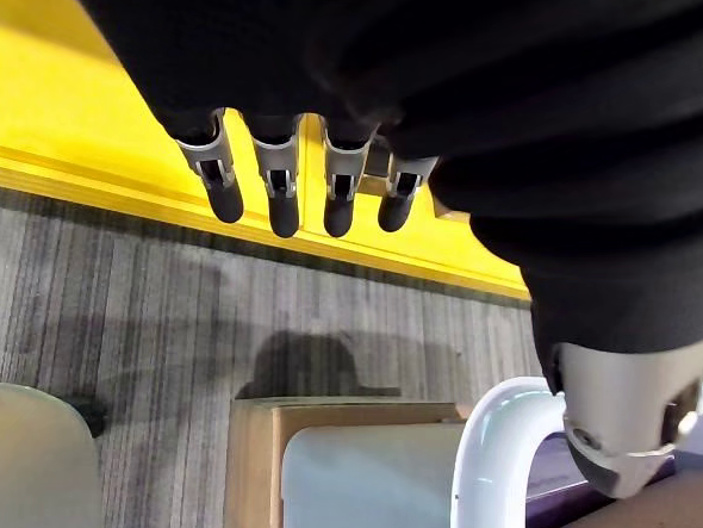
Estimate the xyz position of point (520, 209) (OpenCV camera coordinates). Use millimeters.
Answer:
(29, -9, 62)

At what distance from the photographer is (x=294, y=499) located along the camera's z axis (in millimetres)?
434

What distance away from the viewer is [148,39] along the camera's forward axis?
0.07m

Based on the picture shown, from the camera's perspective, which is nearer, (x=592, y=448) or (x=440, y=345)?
(x=592, y=448)

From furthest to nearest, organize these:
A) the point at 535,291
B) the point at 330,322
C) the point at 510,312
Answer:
the point at 510,312 → the point at 330,322 → the point at 535,291

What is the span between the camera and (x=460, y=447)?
0.19 metres

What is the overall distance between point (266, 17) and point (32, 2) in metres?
0.48

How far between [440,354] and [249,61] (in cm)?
76.5

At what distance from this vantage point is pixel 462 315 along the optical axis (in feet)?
2.72

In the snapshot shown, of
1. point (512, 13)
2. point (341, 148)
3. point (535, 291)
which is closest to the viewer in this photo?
point (512, 13)

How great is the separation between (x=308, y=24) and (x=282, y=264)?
0.60 meters

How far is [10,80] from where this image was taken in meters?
0.34

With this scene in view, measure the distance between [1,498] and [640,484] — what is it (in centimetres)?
23.7

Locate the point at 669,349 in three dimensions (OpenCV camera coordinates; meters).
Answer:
(0.061, 0.017, 0.067)

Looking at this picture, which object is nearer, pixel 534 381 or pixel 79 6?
pixel 534 381

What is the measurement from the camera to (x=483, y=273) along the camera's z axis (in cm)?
59.6

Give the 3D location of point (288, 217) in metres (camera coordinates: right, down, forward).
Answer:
(-0.031, -0.023, 0.178)

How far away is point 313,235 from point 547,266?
41.8cm

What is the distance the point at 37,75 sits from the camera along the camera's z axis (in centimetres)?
34.9

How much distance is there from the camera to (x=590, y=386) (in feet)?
0.27

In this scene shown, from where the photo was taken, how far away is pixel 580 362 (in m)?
0.08

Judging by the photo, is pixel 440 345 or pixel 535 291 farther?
pixel 440 345

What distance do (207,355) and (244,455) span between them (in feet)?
0.53
